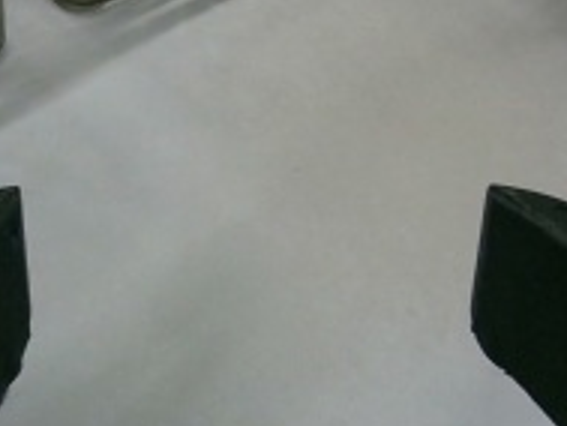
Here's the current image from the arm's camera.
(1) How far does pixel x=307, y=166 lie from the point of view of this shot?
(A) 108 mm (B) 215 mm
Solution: B
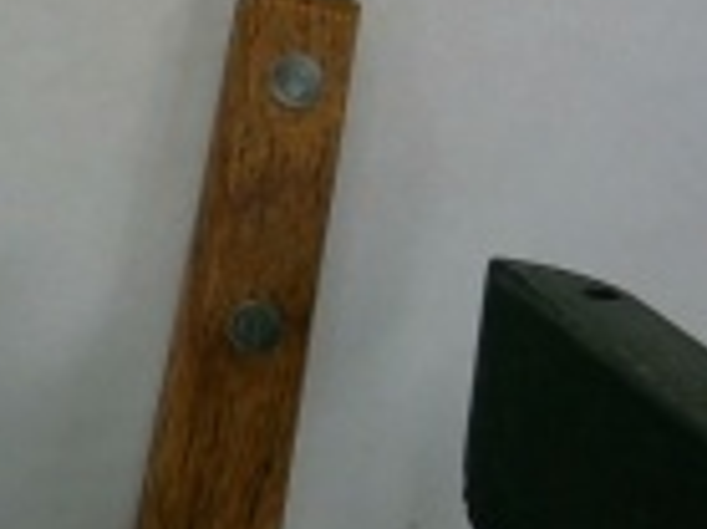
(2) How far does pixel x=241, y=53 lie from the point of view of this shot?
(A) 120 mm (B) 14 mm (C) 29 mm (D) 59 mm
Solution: A
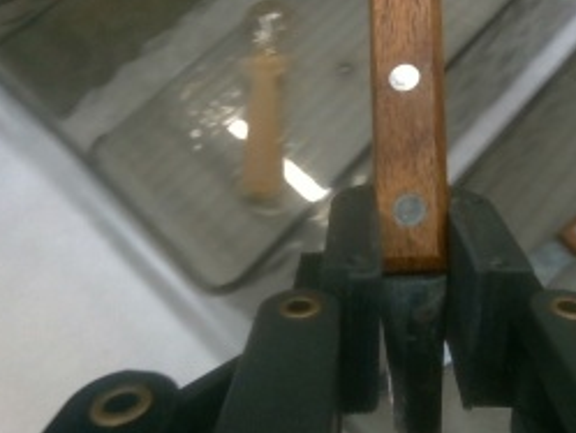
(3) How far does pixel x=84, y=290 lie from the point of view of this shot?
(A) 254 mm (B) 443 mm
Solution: A
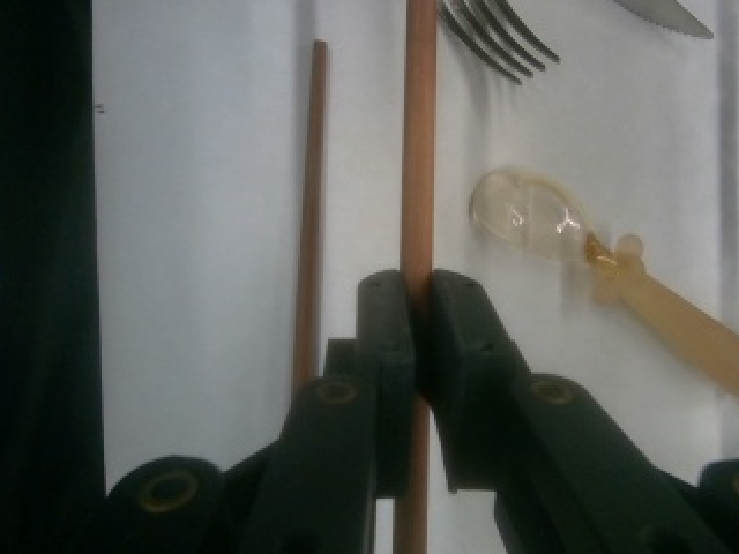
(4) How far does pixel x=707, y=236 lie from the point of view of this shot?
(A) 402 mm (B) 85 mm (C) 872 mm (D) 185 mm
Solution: D
